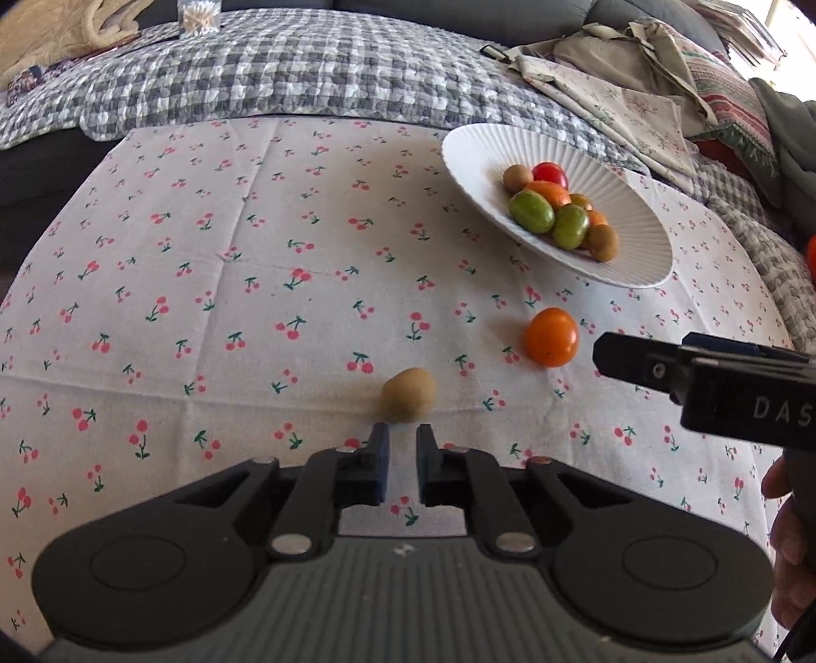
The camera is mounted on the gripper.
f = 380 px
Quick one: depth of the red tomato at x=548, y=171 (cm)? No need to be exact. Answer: 29 centimeters
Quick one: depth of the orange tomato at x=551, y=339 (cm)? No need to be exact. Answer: 20 centimeters
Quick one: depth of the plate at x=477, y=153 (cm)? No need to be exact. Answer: 29 centimeters
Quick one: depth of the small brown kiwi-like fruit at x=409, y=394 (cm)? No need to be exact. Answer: 17 centimeters
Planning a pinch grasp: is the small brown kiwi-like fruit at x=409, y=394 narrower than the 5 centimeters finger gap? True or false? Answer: true
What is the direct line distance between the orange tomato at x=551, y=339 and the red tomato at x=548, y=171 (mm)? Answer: 174 millimeters
